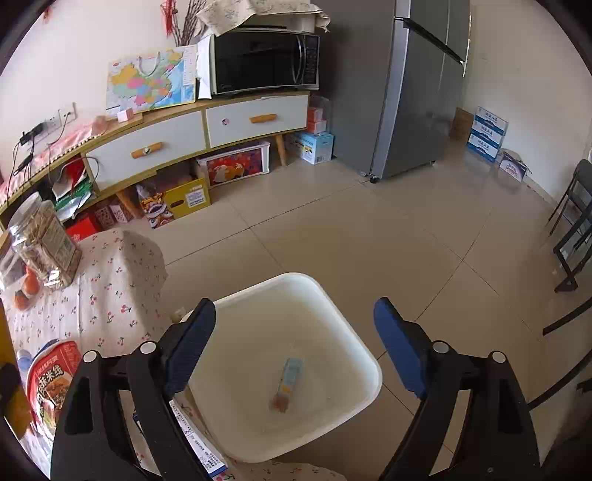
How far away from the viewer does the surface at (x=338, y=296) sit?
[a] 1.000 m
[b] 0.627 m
b
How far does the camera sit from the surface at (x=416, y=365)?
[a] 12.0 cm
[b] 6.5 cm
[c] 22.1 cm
b
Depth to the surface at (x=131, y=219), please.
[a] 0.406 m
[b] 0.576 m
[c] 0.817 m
c
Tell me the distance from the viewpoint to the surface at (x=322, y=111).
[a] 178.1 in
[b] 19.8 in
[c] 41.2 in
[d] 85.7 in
c
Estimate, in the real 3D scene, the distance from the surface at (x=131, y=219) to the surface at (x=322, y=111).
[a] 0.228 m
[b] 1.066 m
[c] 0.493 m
b
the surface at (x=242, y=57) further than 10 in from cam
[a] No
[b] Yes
b
